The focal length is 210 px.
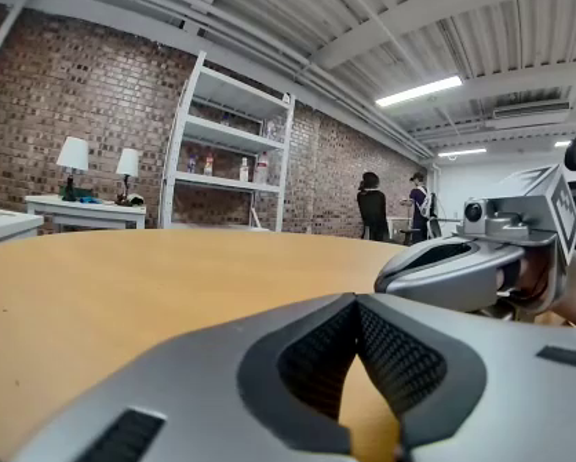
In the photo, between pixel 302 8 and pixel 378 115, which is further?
pixel 378 115

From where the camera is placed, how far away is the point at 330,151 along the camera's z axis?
2978 millimetres

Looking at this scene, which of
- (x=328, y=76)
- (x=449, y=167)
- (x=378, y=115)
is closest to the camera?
(x=328, y=76)

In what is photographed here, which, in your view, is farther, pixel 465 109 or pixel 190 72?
pixel 465 109

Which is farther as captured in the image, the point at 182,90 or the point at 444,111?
the point at 444,111

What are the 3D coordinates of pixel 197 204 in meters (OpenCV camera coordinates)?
(-0.905, -0.236, 2.096)

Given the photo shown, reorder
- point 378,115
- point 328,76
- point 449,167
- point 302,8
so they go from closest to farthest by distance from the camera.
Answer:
point 302,8
point 328,76
point 378,115
point 449,167

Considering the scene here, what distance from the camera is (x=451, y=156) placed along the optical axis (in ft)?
11.910

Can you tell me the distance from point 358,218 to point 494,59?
326.5 cm

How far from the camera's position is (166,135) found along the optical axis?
1804mm

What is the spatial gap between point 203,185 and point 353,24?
237.3cm

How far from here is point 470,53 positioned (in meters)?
1.319

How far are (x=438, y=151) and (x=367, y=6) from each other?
153.33 inches

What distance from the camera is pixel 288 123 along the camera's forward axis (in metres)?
1.867

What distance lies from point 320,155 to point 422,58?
200.2 cm

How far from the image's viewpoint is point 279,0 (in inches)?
53.60

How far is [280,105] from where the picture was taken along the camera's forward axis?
181.1 centimetres

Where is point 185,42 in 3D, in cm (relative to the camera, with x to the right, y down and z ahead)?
(-121.8, -184.3, 163.1)

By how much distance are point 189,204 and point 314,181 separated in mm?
1641

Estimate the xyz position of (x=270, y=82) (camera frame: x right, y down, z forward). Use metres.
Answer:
(-0.314, -1.845, 2.276)

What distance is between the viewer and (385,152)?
151.20 inches

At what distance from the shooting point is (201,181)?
1642mm

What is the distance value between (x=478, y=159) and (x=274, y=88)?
14.678 ft
